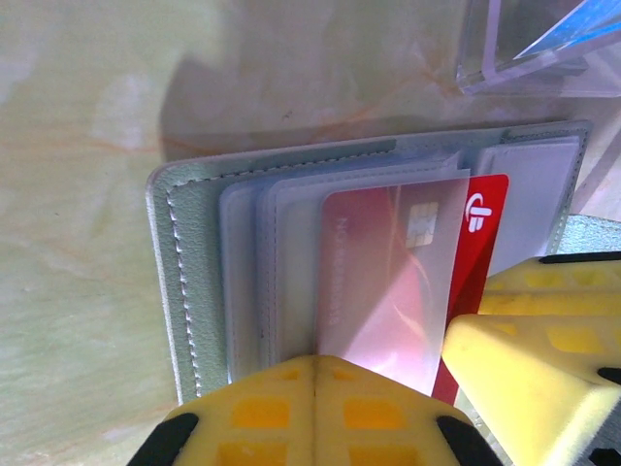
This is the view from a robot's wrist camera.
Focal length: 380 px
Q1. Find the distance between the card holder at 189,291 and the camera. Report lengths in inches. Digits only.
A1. 3.0

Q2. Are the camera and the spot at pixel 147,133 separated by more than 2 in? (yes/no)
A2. yes

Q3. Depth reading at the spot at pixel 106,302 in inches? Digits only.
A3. 2.8

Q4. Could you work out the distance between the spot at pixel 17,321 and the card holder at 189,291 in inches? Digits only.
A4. 1.1

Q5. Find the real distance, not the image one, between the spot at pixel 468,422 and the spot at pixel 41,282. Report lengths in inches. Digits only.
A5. 2.9

